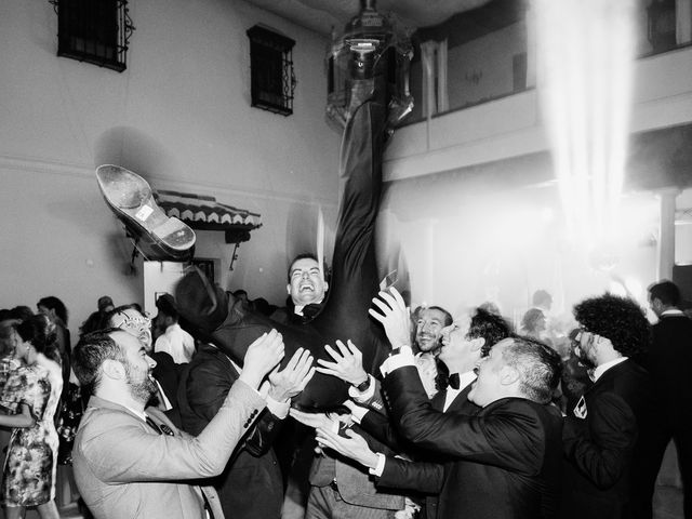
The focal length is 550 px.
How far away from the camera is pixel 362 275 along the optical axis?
7.32 feet

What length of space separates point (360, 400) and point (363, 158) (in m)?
0.98

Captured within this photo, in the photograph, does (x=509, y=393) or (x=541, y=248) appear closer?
(x=509, y=393)

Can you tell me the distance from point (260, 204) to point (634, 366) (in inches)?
305

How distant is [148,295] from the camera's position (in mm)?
7637

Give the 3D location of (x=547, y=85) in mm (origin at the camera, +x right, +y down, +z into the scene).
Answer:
(3056, -2630, 8406)

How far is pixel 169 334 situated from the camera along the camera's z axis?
465cm

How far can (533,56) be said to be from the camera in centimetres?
869

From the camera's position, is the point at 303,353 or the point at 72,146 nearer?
the point at 303,353

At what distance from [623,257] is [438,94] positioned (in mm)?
4521

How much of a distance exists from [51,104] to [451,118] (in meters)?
6.31

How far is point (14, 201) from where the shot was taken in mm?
6520

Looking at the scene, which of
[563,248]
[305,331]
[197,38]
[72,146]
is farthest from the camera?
[563,248]

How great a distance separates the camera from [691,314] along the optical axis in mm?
4840

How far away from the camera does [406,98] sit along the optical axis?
2918mm

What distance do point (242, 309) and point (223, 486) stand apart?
79cm

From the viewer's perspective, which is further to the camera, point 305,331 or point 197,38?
point 197,38

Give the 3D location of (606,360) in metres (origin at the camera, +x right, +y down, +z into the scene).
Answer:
(1.12, 0.44, 2.39)

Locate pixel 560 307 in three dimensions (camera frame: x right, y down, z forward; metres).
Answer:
(4.20, 0.94, 10.86)

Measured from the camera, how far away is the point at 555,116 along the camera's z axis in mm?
8320

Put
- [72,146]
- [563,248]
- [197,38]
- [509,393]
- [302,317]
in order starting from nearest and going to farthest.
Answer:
1. [509,393]
2. [302,317]
3. [72,146]
4. [197,38]
5. [563,248]

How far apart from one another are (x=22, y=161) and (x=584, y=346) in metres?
6.59

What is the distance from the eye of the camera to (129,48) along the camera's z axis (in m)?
7.66
